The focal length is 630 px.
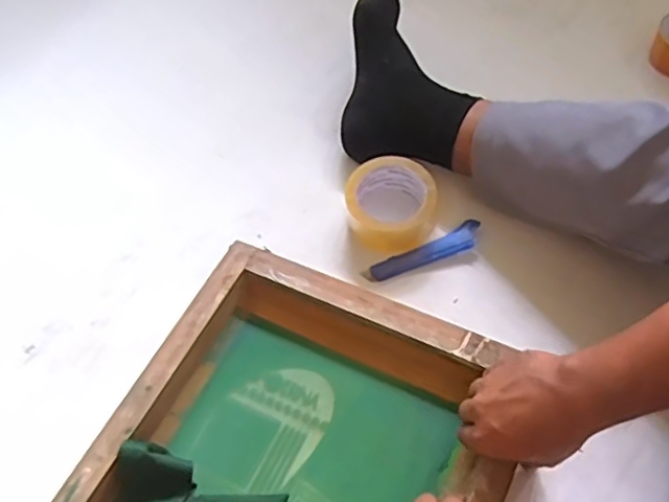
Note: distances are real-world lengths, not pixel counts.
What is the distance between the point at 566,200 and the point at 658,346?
0.804ft

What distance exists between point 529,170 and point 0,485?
0.597 metres

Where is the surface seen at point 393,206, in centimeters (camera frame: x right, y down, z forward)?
(7.0, -5.2, 73.2)

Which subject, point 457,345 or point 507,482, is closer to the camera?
point 507,482

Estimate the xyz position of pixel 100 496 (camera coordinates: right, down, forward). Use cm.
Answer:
(-20.3, 21.4, 57.1)

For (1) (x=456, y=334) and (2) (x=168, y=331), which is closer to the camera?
(1) (x=456, y=334)

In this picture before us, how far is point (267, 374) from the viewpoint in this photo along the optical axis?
0.652 meters

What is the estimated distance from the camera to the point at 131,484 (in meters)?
0.579

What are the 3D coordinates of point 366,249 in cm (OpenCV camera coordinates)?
(3.6, -0.2, 70.3)

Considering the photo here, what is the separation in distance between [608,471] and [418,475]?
17.5cm

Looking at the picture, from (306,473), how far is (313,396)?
73 millimetres

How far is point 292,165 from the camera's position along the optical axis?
30.86 inches

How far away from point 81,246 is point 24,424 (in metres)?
0.215

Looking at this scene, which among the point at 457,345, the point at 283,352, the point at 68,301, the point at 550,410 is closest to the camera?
the point at 550,410

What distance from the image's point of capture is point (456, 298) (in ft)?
2.166

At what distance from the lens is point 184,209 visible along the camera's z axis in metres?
0.764

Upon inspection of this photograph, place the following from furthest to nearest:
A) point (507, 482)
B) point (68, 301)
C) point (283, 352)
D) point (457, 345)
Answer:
point (68, 301), point (283, 352), point (457, 345), point (507, 482)

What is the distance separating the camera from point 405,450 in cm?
59.9

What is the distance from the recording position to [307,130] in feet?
2.641

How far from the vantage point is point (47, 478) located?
0.622 meters

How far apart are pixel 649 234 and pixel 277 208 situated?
411mm

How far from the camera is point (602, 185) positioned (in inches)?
22.31

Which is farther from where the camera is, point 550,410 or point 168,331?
point 168,331
